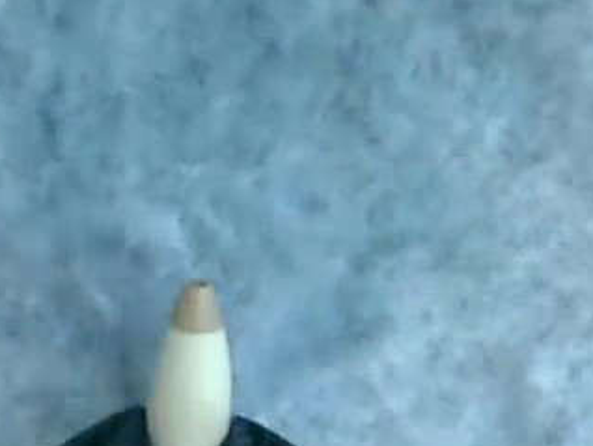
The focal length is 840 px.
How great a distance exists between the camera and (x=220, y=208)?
112 mm

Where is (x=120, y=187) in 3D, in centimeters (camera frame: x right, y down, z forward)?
(-2.3, -0.5, 11.0)

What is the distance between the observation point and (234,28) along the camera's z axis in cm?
10.4

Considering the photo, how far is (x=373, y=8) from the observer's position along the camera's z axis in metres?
0.104

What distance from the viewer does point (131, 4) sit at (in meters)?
0.102

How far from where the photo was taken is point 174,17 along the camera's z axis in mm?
103

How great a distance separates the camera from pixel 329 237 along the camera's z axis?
0.114 meters

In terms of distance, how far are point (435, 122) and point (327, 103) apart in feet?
0.046

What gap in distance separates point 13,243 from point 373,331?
51 millimetres

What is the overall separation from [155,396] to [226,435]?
11mm

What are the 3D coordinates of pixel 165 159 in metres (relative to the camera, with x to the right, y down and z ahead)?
(-0.017, -0.008, 0.109)

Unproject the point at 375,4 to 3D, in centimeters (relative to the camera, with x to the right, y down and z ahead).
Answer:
(0.9, -2.6, 10.4)

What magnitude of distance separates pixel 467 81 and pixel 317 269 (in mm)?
31

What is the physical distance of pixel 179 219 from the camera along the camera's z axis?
0.367 ft

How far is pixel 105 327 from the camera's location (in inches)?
4.61

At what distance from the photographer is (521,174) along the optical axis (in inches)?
4.40

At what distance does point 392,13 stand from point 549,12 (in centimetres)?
1.9

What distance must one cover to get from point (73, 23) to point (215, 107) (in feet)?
0.065
